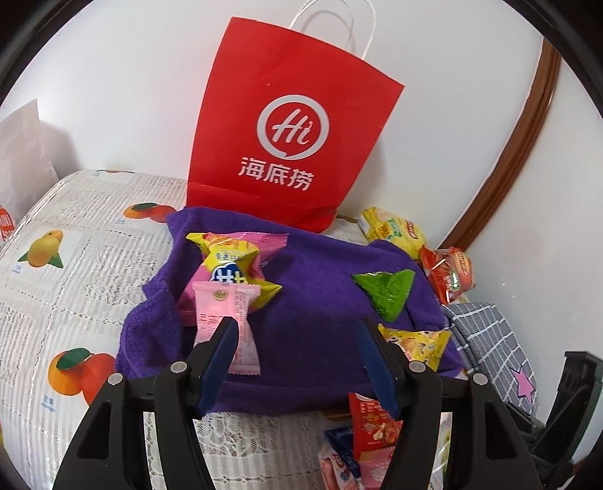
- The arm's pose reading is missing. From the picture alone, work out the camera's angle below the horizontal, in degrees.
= 33
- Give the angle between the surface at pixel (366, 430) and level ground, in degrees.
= 6
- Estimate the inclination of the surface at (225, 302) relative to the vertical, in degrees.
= 71
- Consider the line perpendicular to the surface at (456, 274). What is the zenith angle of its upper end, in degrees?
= 29
